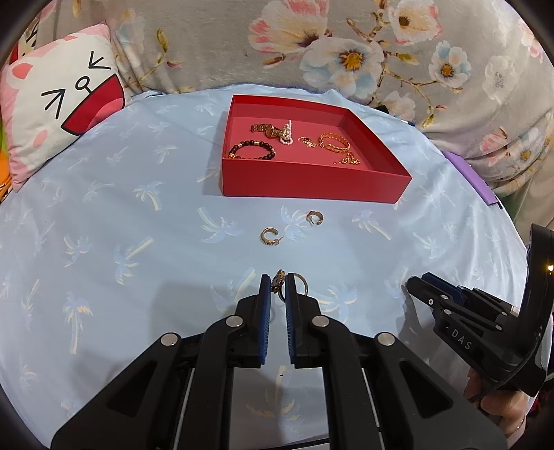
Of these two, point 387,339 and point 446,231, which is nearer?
point 387,339

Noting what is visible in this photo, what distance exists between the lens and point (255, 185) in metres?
0.224

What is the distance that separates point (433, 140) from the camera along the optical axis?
20.88 inches

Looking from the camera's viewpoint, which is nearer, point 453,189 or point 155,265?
point 155,265

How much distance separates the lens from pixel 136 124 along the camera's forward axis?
313 mm

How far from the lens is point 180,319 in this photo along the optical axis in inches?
5.39

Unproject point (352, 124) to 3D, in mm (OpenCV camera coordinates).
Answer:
(151, -203, 377)

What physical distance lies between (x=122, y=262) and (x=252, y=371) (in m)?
0.145

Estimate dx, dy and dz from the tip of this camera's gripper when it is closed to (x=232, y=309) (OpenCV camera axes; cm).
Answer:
(-3.4, 3.0, 2.0)

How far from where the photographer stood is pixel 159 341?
2.45 inches

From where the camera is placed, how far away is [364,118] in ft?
1.424

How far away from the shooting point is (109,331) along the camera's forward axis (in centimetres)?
11.3

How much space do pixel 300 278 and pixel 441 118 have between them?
0.719 m

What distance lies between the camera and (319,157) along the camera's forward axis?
31.9 centimetres

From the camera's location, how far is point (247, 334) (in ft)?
0.246

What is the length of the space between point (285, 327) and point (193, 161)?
0.235 metres

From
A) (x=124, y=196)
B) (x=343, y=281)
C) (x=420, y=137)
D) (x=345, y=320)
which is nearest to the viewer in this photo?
(x=345, y=320)

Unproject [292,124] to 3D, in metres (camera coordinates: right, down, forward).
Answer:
(0.030, -0.196, 0.384)

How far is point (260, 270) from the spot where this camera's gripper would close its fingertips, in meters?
0.049

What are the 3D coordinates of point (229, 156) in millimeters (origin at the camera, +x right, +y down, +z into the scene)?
(-65, -92, 273)

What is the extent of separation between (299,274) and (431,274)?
0.145 metres

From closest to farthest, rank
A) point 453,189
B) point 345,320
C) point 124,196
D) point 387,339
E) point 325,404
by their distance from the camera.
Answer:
point 387,339 < point 325,404 < point 345,320 < point 124,196 < point 453,189

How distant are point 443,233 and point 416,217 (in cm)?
5.8

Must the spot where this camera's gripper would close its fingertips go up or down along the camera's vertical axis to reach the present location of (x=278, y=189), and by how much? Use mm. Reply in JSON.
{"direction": "up", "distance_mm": 74}

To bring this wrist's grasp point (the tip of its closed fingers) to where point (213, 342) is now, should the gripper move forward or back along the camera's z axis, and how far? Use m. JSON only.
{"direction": "back", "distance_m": 0.065}

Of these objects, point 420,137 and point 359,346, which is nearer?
point 359,346

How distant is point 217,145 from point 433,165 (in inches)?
19.58
